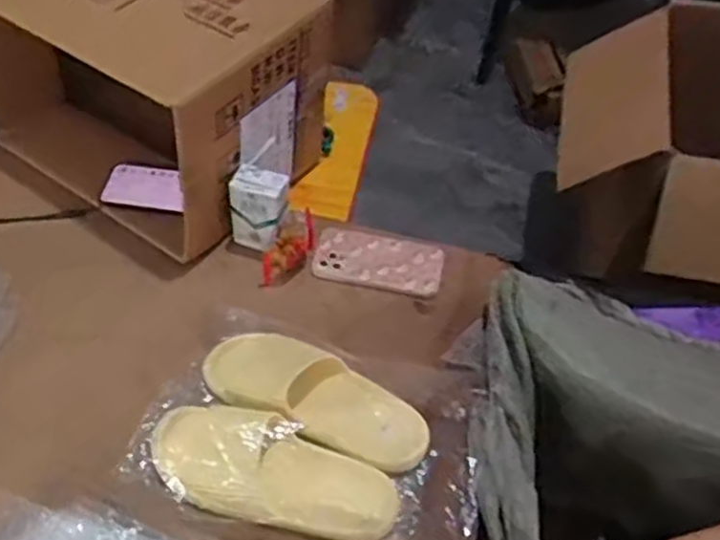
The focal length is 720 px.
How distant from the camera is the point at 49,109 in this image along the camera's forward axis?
98.6cm

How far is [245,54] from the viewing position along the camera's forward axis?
2.590 ft

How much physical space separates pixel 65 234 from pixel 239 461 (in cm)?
42.1

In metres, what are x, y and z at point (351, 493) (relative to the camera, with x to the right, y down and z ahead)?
(-0.011, 0.233, 0.728)

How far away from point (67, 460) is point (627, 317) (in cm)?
64.6

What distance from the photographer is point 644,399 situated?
0.740 m

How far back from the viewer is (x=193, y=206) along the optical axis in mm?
823

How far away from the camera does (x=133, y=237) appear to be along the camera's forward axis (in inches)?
35.76

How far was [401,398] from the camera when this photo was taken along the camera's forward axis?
79.0 cm

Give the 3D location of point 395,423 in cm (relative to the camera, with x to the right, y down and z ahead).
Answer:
(3.4, 16.8, 77.1)

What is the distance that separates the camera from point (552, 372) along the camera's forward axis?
78.8 cm

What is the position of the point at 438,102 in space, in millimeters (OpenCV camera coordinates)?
(180, -405, 1918)

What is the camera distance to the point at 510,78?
6.301 ft

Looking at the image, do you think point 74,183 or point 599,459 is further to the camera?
point 74,183

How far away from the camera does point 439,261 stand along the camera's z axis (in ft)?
2.989

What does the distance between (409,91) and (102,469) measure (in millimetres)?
1381

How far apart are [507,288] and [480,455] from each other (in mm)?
185

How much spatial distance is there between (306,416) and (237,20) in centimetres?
44.2

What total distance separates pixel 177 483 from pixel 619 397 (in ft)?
1.477

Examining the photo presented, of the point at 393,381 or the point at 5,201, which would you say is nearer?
the point at 393,381
